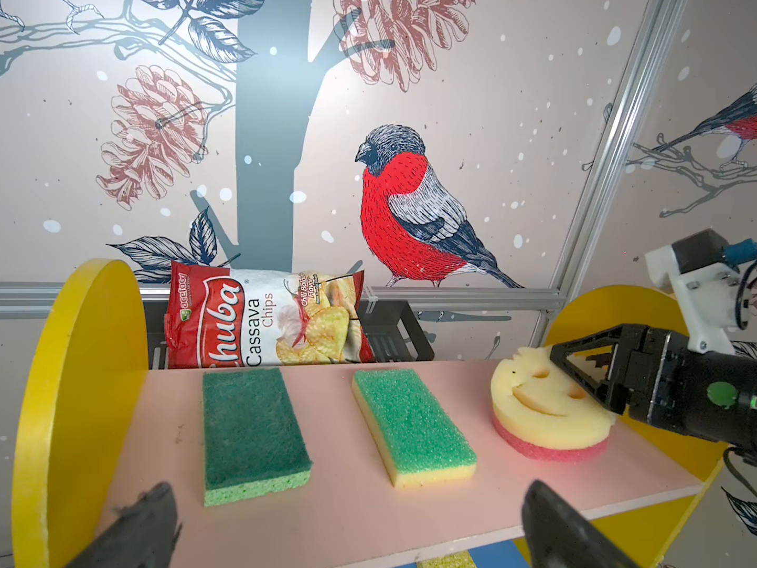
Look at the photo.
what's the forward distance to the smiley sponge at (550, 408) from the fingertips along the gripper's pointing direction
Measure in mm. Approx. 180 millimetres
I'm aiming for the smiley sponge at (550, 408): left or right from here? Right
